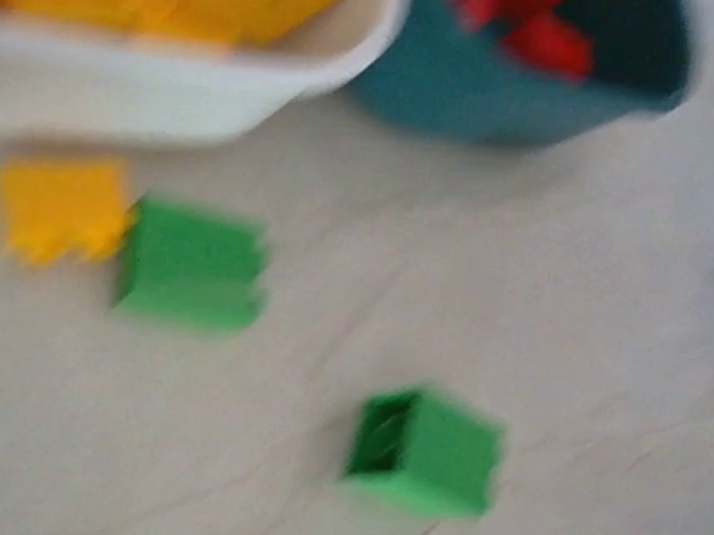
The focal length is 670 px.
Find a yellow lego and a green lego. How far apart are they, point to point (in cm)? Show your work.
Yellow lego: at (62, 209), depth ~ 17.8 cm
Green lego: at (190, 262), depth ~ 19.5 cm
Difference across the image ~ 3.3 cm
Depth difference = 19.5 - 17.8 = 1.7 cm
Straight-line distance = sqrt(difference across the image**2 + depth difference**2) = sqrt(3.3**2 + 1.7**2) = 3.7 cm
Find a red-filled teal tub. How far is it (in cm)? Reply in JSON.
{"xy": [503, 86], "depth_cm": 21.7}
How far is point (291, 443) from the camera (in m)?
0.221
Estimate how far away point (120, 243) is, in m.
0.193
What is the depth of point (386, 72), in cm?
22.8
